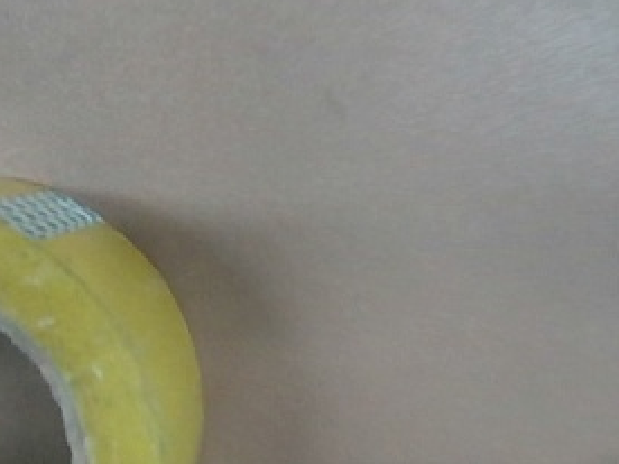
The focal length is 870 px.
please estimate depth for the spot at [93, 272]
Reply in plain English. Roughly 15.6 centimetres from the viewpoint.
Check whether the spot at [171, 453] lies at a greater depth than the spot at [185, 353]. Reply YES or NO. NO
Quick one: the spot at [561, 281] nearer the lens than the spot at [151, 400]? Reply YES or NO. NO
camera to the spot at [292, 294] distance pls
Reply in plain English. Approximately 19.1 centimetres.
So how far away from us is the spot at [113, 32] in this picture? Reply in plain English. Estimated at 18.6 centimetres.
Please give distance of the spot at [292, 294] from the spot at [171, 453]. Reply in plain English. That's roughly 4.6 centimetres.
